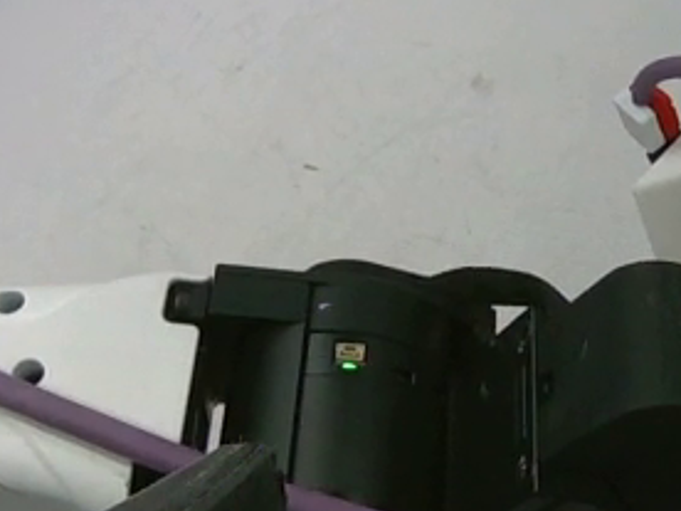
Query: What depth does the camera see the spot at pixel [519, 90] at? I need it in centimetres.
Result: Roughly 64.7 centimetres.
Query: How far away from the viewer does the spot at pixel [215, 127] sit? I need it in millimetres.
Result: Roughly 728 millimetres.
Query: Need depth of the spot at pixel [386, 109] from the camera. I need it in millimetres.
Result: Roughly 679 millimetres.
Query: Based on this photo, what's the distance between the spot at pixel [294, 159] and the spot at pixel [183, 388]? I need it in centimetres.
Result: Roughly 45.3 centimetres.
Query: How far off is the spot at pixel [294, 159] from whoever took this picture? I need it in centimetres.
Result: Roughly 68.5 centimetres.
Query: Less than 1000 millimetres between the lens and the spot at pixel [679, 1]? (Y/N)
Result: Y.
